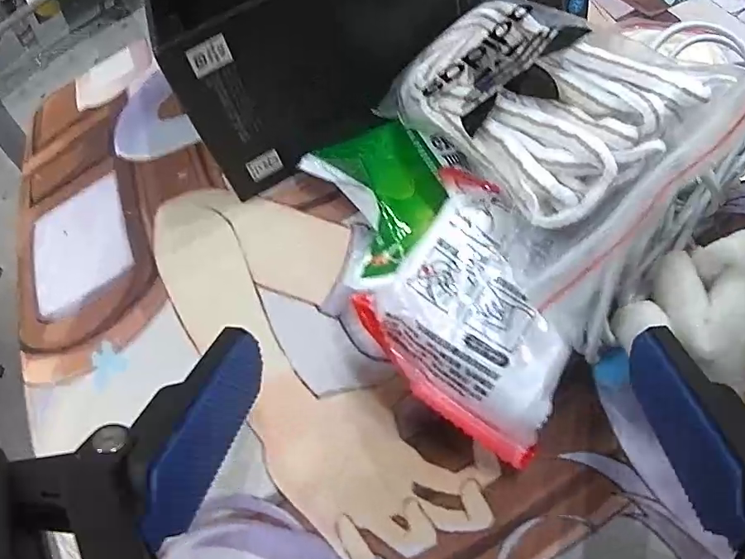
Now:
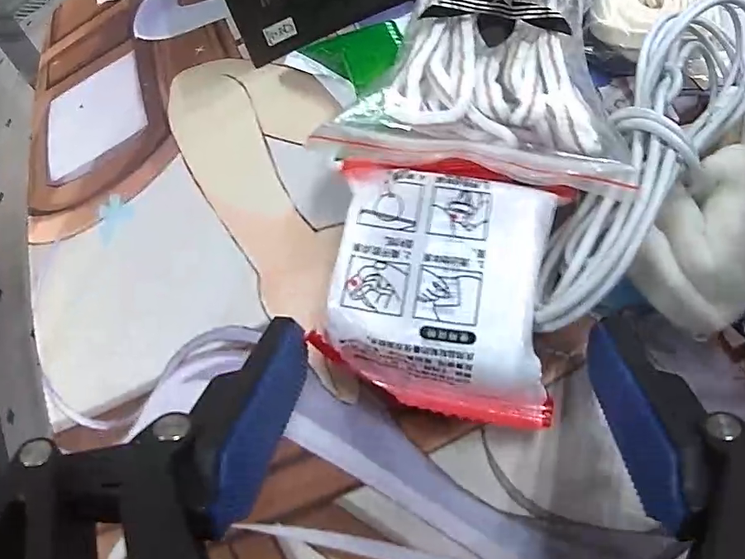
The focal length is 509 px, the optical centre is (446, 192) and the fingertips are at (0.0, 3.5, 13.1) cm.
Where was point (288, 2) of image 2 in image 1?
[269, 133]
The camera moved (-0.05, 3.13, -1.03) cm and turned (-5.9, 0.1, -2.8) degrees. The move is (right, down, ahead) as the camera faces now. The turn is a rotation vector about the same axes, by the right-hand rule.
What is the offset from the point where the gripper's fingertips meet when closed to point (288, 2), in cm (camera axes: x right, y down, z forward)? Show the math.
Same point in image 1: (269, 133)
Lens distortion: too large to triangulate
Depth ≈ 17.5 cm
Right of the camera ≈ -5.9 cm
Down from the camera ≈ -7.1 cm
From the fingertips = (right, down, depth) - fingertips = (-5.9, -7.1, 17.5) - (0.0, 3.5, 13.1) = (-5.9, -10.6, 4.4) cm
Between the fingers? no
